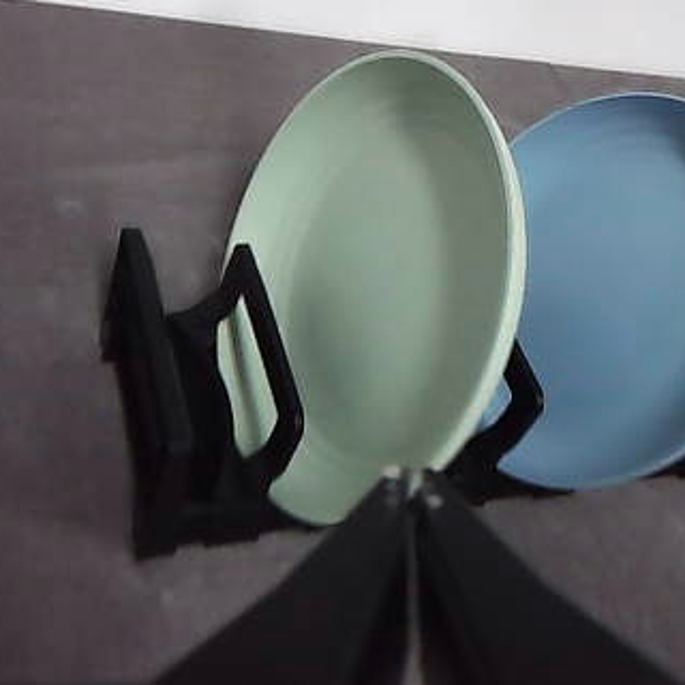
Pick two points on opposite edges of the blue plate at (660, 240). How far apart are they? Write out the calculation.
Real span ≈ 18.7 cm
Edges: (643, 474), (653, 95)
Span in the image = √((653 − 643)² + (474 − 95)²) = 379 px
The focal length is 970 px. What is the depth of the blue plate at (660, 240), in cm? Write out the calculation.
Distance = focal length × real span / span in the image = 970 × 18.7 / 379 = 47.9 cm
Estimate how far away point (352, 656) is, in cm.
8.4
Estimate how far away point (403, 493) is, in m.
0.121
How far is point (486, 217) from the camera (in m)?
0.367
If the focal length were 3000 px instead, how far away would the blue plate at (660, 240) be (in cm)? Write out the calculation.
Distance = focal length × real span / span in the image = 3000 × 18.7 / 379 = 148.0 cm
